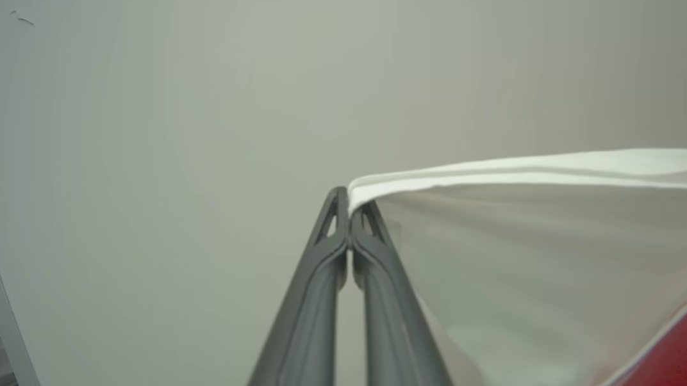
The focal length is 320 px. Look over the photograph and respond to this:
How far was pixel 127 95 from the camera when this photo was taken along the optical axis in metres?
0.368

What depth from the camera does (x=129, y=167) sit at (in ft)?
1.242

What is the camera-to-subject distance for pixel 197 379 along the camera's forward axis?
434mm

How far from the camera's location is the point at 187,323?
426 mm

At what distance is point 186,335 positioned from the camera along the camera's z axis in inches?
16.82

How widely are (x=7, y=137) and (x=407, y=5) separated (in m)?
0.526

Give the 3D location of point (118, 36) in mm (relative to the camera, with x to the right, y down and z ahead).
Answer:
(-275, -192, 358)

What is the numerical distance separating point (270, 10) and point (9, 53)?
0.325 meters

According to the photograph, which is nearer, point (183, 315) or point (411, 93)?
point (411, 93)

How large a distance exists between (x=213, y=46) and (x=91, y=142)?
0.193 meters

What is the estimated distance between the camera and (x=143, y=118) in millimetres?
373

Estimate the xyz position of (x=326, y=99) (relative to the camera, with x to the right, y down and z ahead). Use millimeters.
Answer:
(-21, -117, 383)

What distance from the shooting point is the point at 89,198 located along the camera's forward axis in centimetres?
38.1

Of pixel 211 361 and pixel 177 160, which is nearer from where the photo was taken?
pixel 177 160

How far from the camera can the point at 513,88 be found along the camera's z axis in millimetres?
399

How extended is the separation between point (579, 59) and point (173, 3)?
1.712ft
